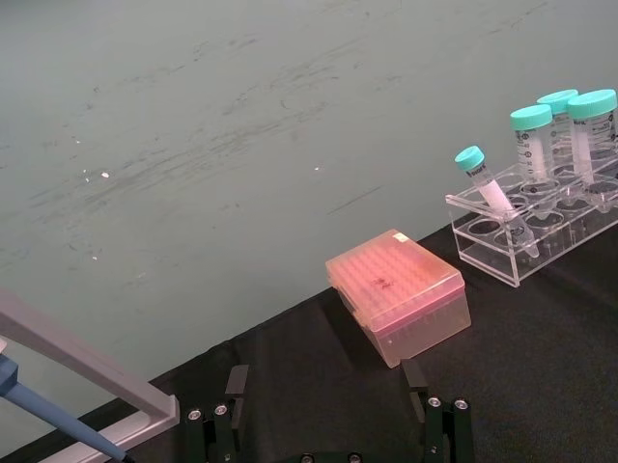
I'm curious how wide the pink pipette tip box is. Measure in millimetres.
89 mm.

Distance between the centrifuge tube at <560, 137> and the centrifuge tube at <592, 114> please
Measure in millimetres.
40 mm.

